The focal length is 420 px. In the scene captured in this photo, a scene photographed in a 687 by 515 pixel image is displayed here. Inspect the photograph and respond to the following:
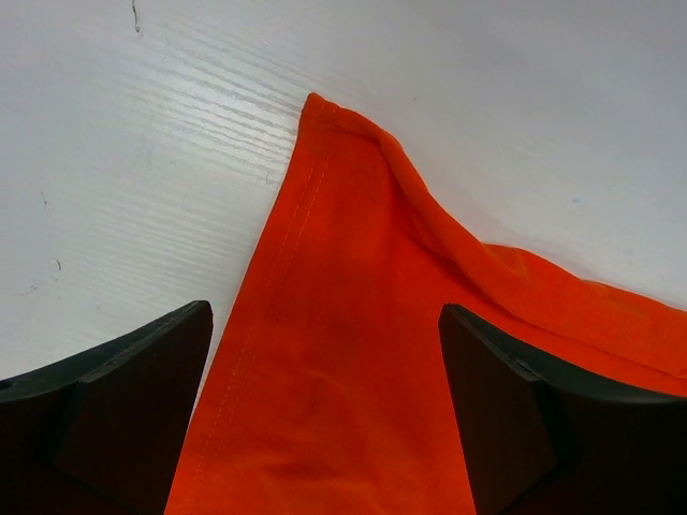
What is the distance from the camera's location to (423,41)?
0.653 ft

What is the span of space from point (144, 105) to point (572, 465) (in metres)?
0.198

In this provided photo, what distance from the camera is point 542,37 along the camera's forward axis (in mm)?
208

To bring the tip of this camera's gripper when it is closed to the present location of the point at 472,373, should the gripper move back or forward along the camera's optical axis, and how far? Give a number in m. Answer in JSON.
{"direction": "back", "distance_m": 0.037}

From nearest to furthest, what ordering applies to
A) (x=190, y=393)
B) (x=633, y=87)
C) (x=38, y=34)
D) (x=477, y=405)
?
(x=477, y=405) → (x=190, y=393) → (x=38, y=34) → (x=633, y=87)

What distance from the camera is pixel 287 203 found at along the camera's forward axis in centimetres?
19.7

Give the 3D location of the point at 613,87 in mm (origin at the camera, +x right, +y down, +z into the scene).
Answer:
(143, -92, 216)

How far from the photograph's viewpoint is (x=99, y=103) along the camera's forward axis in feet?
0.592

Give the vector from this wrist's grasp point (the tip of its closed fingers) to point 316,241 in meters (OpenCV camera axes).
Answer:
(-0.006, -0.027, 0.050)

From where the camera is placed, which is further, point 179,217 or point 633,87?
point 633,87

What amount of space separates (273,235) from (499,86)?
13.4cm

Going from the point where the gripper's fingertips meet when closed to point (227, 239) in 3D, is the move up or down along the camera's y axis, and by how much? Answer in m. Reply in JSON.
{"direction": "up", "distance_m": 0.028}

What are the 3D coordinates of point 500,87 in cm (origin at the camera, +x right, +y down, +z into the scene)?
(8.0, -8.8, 20.7)

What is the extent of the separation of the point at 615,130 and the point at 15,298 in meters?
0.305

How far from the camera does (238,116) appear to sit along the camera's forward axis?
19.0cm

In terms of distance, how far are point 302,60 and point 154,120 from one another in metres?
0.072

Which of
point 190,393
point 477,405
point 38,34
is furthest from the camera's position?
point 38,34

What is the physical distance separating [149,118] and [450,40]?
14.5 cm

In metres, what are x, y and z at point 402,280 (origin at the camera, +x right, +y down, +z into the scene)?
(0.031, 0.008, 0.209)

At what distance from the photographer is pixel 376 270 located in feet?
0.676

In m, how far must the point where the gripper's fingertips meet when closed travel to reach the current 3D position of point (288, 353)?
0.064

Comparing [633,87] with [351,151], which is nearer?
[351,151]

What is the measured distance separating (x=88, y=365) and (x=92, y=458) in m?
0.019

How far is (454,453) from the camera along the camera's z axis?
0.225m

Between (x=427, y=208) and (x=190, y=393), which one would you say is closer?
(x=190, y=393)

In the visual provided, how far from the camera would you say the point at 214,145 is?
190 mm

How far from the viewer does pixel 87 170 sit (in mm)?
183
